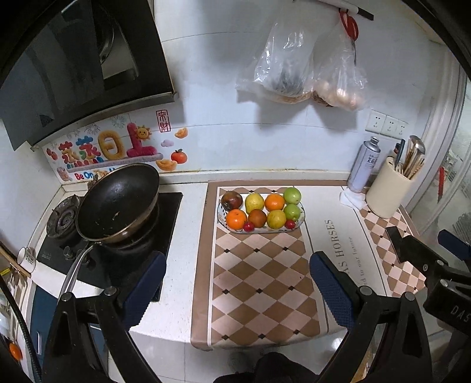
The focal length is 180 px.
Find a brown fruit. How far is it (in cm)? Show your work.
Pixel: (257, 217)
Edges: (251, 211), (264, 224)
Apparent size = sqrt((264 - 251)^2 + (224 - 211)^2) = 18 px
Real size: about 5.2 cm
Depth = focal length * real size / apparent size = 180 * 5.2 / 18 = 52.0 cm
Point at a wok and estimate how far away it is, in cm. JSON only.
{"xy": [120, 202], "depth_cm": 53.7}
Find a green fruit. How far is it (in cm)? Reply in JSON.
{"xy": [291, 194], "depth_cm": 54.5}
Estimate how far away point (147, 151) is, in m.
0.604
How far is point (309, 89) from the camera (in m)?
0.405
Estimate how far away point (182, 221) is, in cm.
57.0
